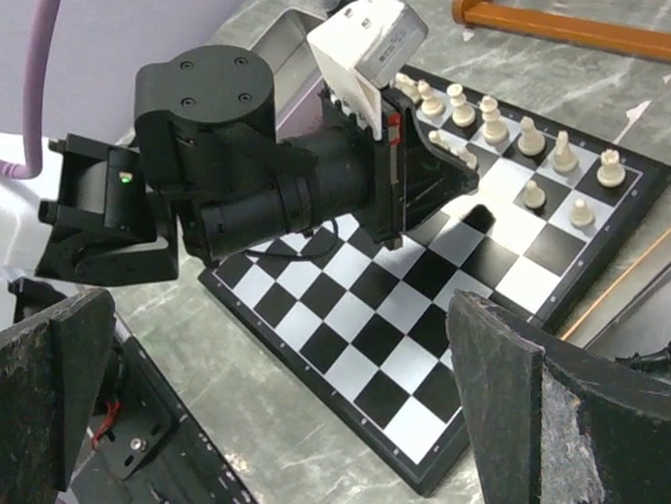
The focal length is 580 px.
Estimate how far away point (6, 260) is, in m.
0.310
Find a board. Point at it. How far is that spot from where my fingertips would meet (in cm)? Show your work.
Where the fingertips would meet: at (278, 306), depth ≈ 14.9 cm
Board: at (343, 310), depth ≈ 46.4 cm
Forward = object depth - fingertip depth = 46.4 - 14.9 = 31.5 cm
Right of the fingertips ≈ 4.0 cm
Down from the fingertips ≈ 4.3 cm
Total distance = √(forward² + right² + down²) = √(31.5² + 4.0² + 4.3²) = 32.0 cm
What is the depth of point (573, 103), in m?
0.473
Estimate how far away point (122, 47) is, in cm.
71.0
